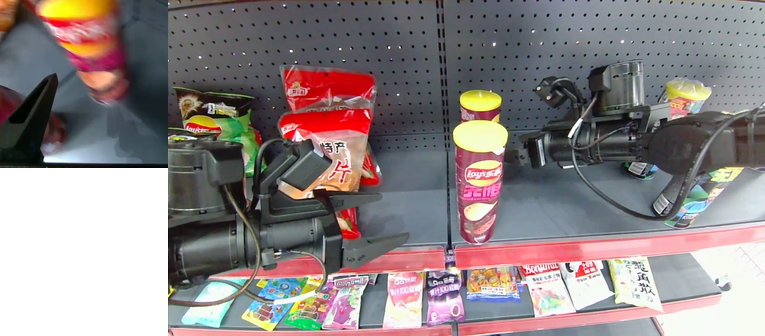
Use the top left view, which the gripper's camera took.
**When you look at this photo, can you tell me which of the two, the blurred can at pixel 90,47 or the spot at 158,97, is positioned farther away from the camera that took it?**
The spot at 158,97.

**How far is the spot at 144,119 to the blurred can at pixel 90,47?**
14.0 centimeters.

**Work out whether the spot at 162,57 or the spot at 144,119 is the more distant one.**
The spot at 162,57.

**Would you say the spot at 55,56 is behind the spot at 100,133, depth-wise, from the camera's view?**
Yes.

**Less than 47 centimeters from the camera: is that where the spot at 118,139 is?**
Yes.

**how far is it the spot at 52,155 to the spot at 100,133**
7.3 centimeters.

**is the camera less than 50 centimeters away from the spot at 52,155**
Yes.

